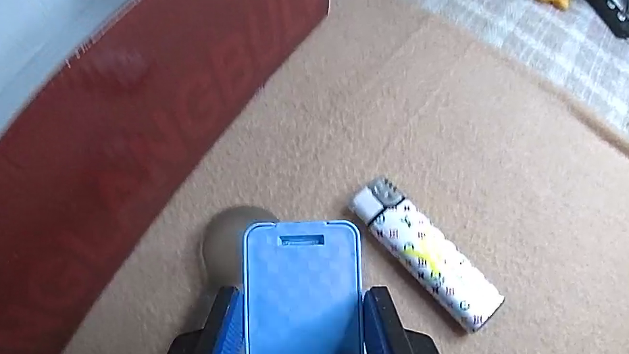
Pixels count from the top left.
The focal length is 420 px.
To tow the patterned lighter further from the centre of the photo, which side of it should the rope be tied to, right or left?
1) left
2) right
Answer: 2
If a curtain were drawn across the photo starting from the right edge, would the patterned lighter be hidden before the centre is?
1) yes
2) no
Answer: 1
